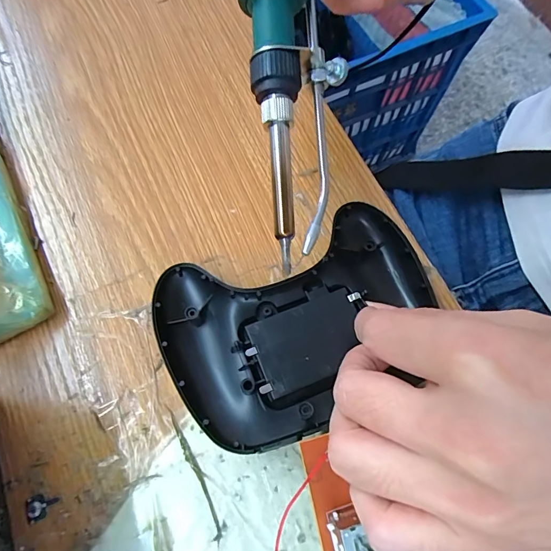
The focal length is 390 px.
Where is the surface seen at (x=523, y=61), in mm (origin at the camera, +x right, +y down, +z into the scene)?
(824, -711, 1299)

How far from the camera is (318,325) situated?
0.577ft

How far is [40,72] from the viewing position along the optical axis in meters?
0.25

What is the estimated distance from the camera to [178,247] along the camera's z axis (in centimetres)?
20.7

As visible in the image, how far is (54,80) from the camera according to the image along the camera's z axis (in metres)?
0.25

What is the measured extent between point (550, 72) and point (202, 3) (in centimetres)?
150.5

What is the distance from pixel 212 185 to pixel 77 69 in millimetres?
130

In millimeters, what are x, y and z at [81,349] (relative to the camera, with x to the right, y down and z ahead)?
(-94, 36, 185)

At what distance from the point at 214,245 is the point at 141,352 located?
2.60 inches

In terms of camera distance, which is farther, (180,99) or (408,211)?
(408,211)

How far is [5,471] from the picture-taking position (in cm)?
16.5

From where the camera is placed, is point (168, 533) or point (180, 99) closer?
point (168, 533)

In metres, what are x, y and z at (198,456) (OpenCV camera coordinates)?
(-0.033, 0.079, 0.166)

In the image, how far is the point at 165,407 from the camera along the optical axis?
0.574 feet

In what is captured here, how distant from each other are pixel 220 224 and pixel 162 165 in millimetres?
53

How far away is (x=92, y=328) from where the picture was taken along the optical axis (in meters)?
0.19

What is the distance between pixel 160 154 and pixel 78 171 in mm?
48

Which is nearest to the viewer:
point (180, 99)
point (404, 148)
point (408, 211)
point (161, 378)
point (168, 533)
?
point (168, 533)

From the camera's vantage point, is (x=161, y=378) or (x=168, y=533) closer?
(x=168, y=533)

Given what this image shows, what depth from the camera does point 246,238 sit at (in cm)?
20.8

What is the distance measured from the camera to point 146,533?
0.15 meters

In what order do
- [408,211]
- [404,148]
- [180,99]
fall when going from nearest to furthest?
1. [180,99]
2. [408,211]
3. [404,148]

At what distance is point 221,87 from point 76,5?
13.2 cm
